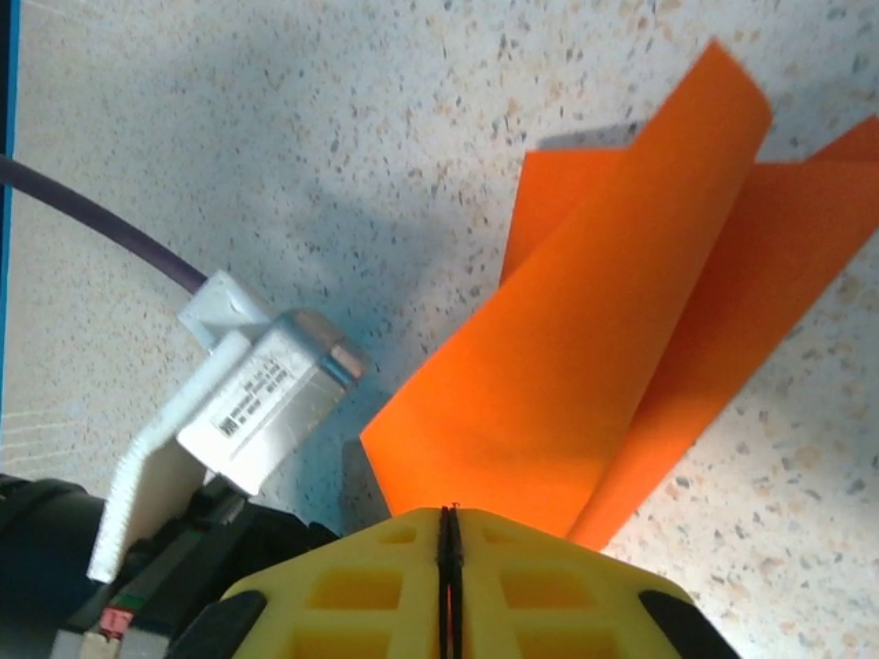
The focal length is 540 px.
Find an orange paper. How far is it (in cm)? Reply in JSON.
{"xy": [629, 273], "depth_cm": 11.3}
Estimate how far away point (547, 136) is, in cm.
14.4
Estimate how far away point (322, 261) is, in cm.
20.5
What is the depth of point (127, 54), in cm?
32.2
